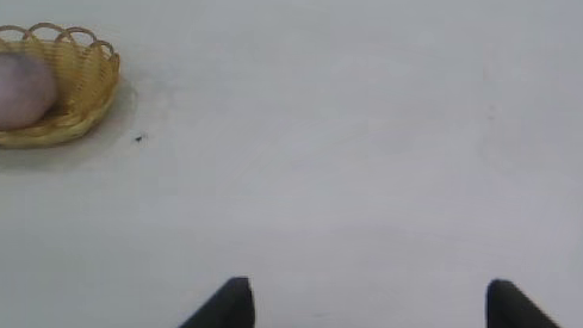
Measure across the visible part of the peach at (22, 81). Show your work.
True size ≈ 5.1 cm
Edge pixels: (22, 54), (22, 127)
Apparent size = 127 - 54 = 73 px
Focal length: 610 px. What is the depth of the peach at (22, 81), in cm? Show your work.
Distance from the camera = focal length · true size / apparent size = 610 · 5.1 / 73 = 42.6 cm
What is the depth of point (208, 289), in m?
0.358
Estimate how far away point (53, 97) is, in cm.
43.6
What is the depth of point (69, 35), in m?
0.481
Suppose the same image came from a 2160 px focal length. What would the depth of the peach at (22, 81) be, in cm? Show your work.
Distance from the camera = focal length · true size / apparent size = 2160 · 5.1 / 73 = 150.9 cm
